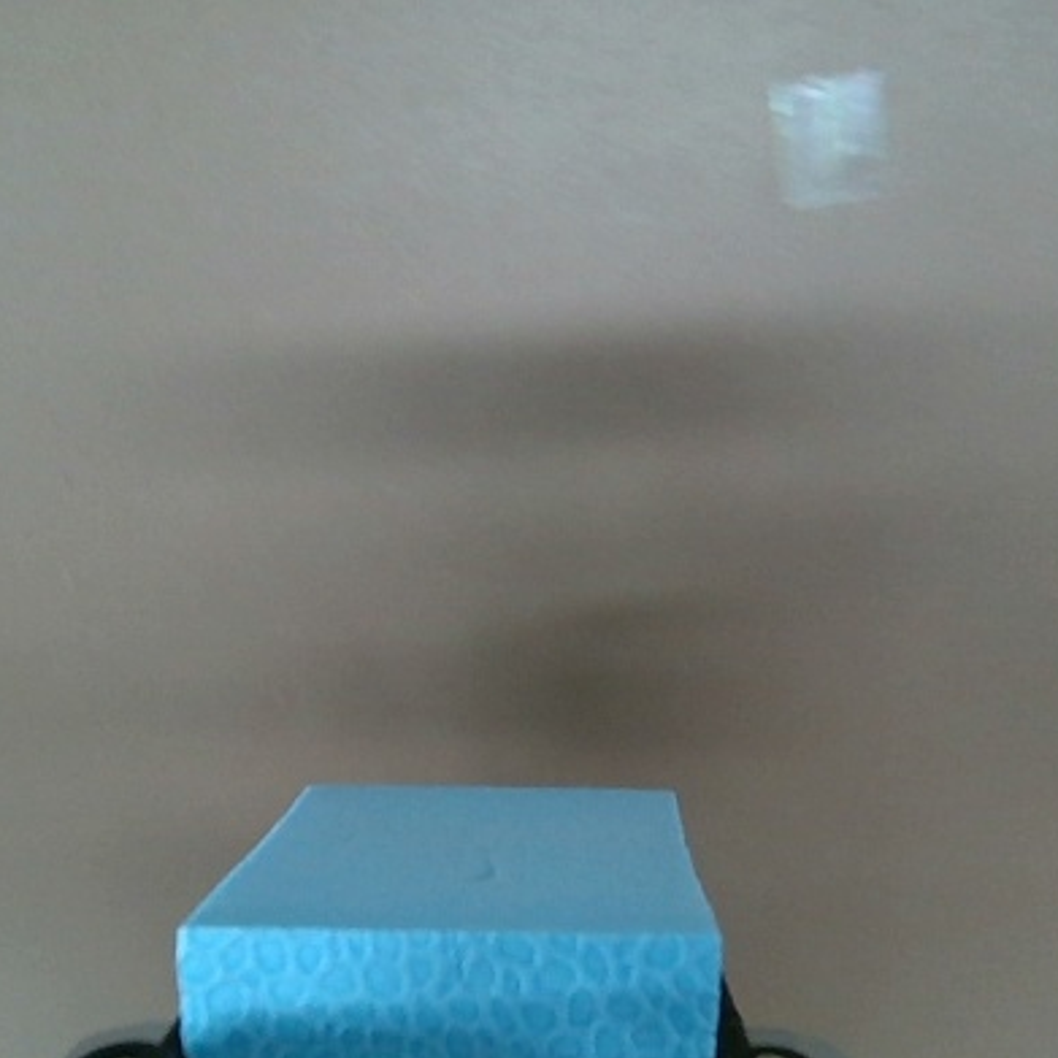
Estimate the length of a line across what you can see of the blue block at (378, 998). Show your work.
Physical size ≈ 5.9 cm
Edges: (182, 998), (718, 998)
Apparent size = 718 − 182 = 536 px
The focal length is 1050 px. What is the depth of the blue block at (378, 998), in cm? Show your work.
Distance = focal length × physical size ÷ apparent size = 1050 × 5.9 ÷ 536 = 11.6 cm
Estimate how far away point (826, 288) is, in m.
0.274
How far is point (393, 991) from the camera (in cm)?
11.3
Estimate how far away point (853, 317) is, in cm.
27.6
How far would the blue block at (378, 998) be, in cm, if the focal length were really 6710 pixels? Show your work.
Distance = focal length × physical size ÷ apparent size = 6710 × 5.9 ÷ 536 = 73.9 cm
